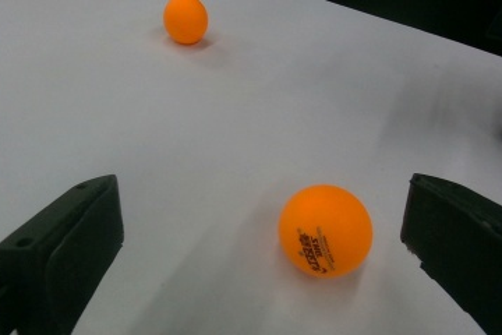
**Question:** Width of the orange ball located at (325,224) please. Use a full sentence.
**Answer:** A grasp on the orange ball located at (325,224) requires a jaw opening of about 38 millimeters.

